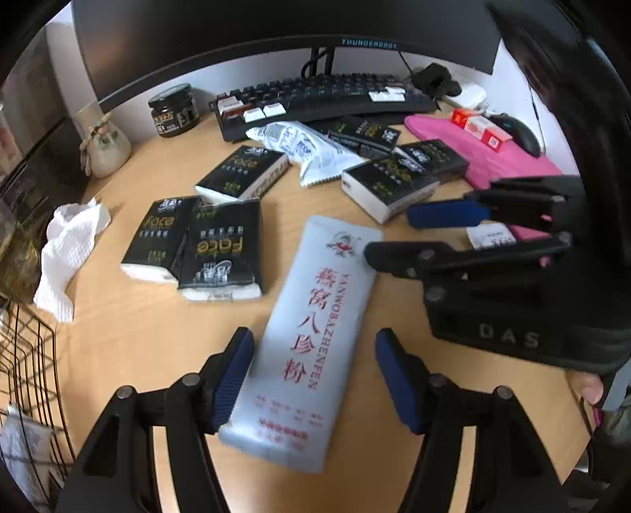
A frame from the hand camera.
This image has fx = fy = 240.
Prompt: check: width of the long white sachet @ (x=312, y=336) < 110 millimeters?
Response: Yes.

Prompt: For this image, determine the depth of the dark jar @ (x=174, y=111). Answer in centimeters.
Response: The camera is 23.2 centimeters from the dark jar @ (x=174, y=111).

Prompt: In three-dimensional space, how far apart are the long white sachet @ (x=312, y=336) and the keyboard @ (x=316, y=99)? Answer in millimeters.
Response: About 267 millimeters, straight-line.

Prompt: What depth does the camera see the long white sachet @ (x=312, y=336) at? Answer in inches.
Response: The depth is 4.6 inches.

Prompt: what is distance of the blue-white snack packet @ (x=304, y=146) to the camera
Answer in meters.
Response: Roughly 0.178 meters from the viewpoint.

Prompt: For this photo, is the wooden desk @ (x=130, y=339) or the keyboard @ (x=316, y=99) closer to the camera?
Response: the wooden desk

